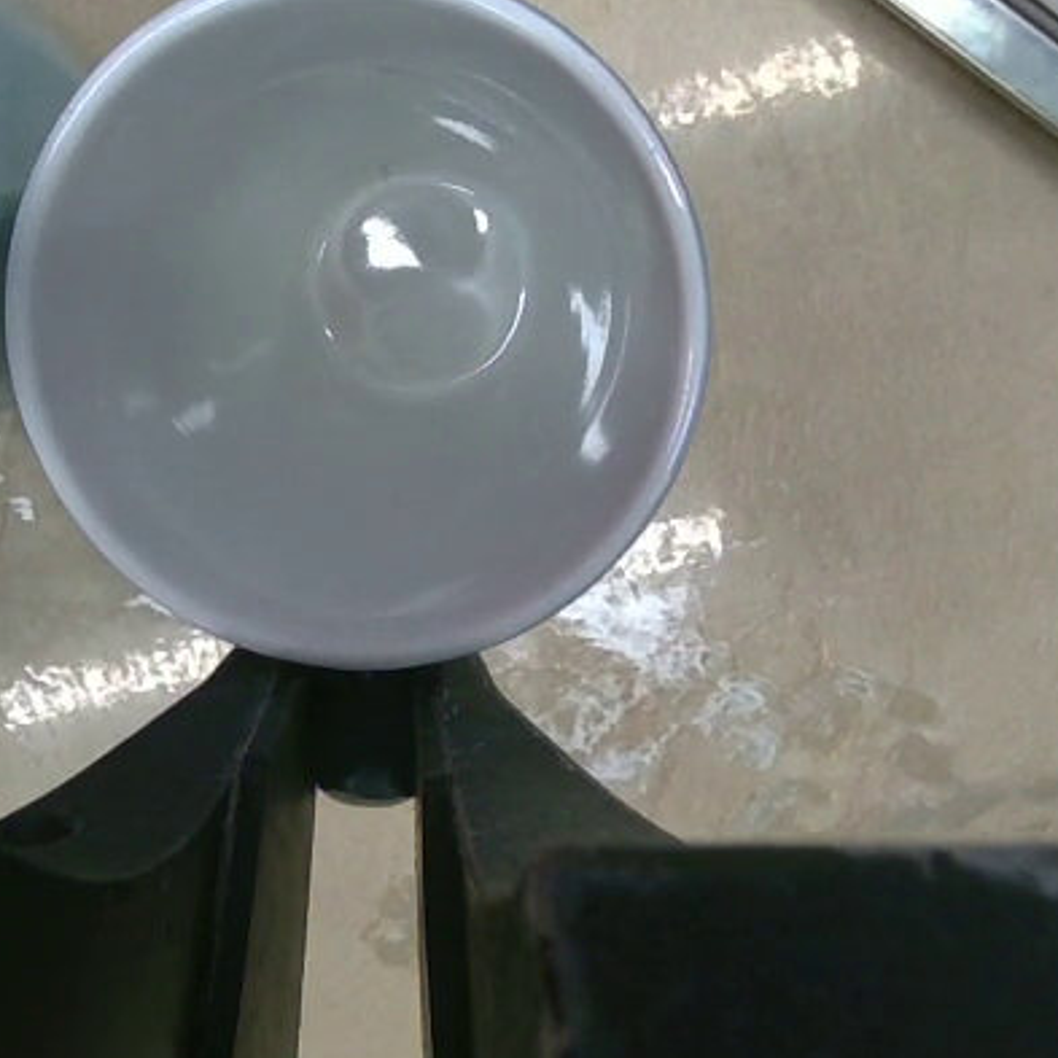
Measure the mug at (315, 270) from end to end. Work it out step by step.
Actual size ~ 6.8 cm
Endpoints: (106, 60), (610, 565)
Apparent size = sqrt((610 - 106)**2 + (565 - 60)**2) = 713 px
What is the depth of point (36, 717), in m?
0.21
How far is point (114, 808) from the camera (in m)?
0.08
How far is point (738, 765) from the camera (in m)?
0.21
